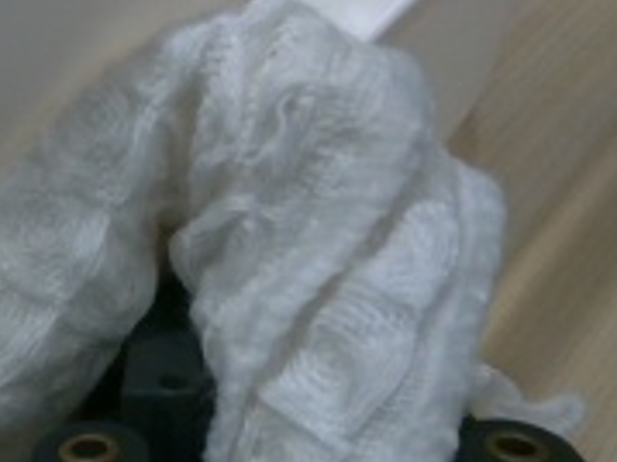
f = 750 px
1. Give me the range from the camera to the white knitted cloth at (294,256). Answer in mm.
The camera is 79 millimetres from the white knitted cloth at (294,256).
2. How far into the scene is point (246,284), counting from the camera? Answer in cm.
8.0 centimetres from the camera.
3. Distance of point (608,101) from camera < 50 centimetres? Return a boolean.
True
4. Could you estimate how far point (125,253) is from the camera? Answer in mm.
That's 85 millimetres.
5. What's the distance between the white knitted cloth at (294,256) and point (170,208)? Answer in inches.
About 0.7 inches apart.
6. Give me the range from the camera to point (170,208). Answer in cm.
About 8.8 centimetres.
